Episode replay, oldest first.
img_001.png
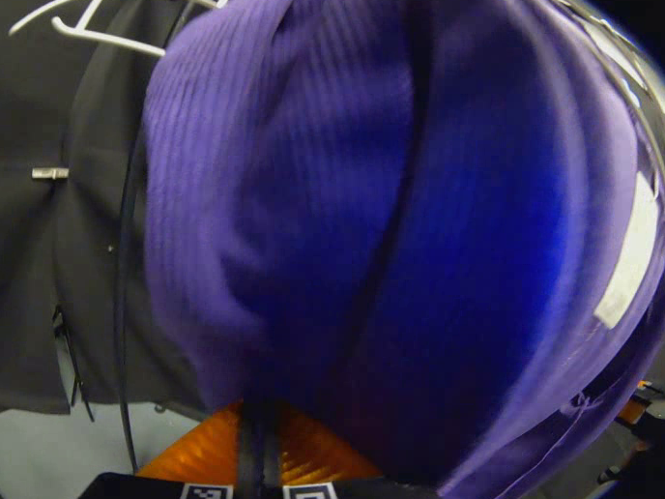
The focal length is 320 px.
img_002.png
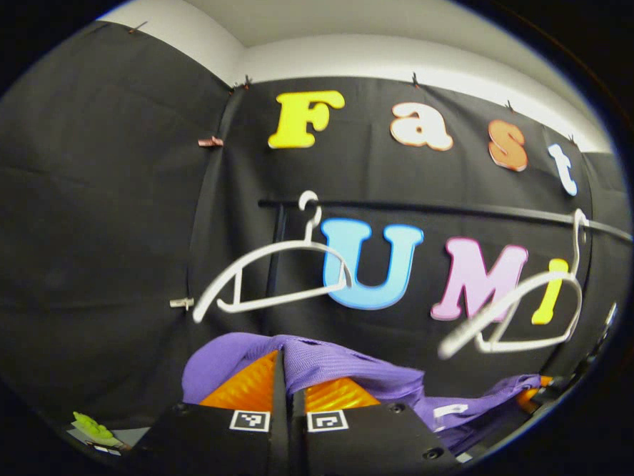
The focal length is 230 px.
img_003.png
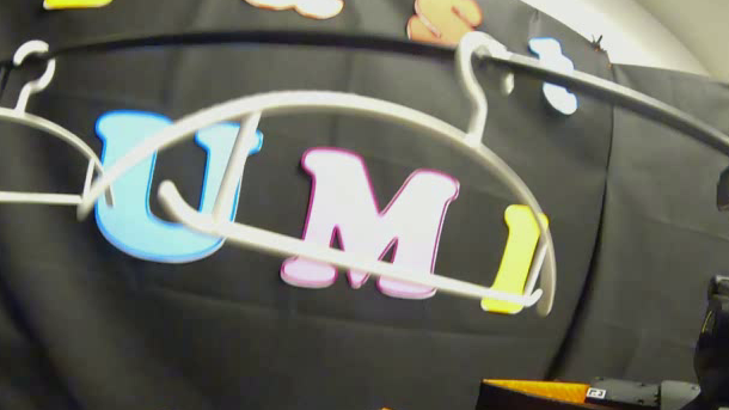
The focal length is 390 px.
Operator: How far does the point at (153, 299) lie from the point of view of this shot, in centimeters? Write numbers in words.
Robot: fifty-nine centimetres
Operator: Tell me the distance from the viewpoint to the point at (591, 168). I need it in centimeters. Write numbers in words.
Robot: eighty-eight centimetres
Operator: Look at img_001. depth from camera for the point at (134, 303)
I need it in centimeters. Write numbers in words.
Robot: sixty-three centimetres
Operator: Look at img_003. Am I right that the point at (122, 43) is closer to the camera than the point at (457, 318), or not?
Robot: yes
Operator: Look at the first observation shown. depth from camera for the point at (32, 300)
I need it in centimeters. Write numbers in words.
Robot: fifty centimetres
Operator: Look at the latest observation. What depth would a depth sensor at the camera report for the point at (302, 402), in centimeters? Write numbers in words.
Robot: sixty-five centimetres
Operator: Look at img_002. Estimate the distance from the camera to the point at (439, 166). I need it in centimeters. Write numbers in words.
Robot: sixty-eight centimetres
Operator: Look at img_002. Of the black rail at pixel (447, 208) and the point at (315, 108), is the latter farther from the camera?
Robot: yes
